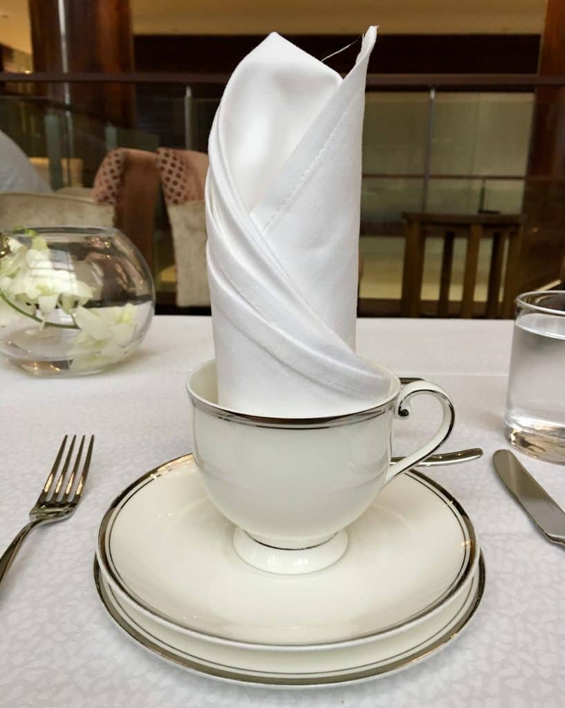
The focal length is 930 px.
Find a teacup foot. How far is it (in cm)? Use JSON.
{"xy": [289, 555], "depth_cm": 41.9}
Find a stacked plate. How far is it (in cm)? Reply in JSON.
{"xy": [287, 614], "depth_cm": 38.5}
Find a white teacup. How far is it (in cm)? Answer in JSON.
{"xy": [299, 470], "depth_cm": 40.0}
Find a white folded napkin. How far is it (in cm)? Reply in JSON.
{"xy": [288, 236], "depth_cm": 40.1}
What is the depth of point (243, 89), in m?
0.422
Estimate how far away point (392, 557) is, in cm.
42.4
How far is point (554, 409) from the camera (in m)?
0.578
